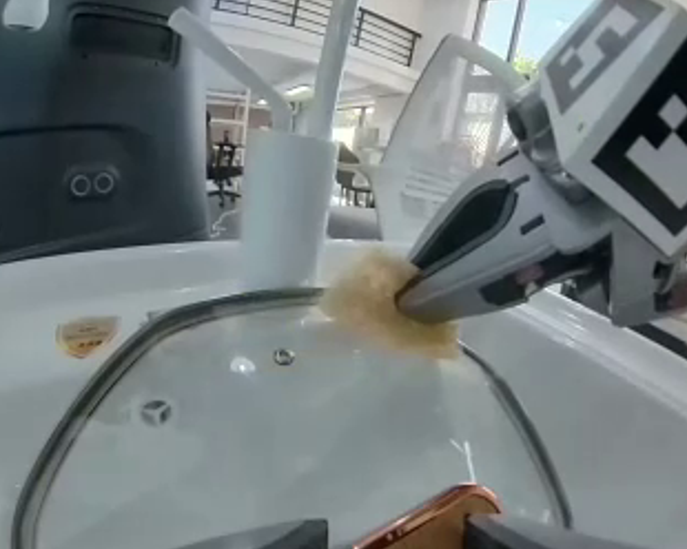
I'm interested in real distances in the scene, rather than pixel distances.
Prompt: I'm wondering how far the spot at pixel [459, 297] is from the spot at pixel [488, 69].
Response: The distance is about 31.4 in.

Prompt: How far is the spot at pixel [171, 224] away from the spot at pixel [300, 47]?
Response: That's roughly 253.4 in.

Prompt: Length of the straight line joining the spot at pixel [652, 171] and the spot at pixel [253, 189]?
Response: Straight line: 7.4 in.

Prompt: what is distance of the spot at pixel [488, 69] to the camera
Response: Depth: 28.2 in.

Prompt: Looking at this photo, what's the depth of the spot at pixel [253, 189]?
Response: 7.7 in, roughly.

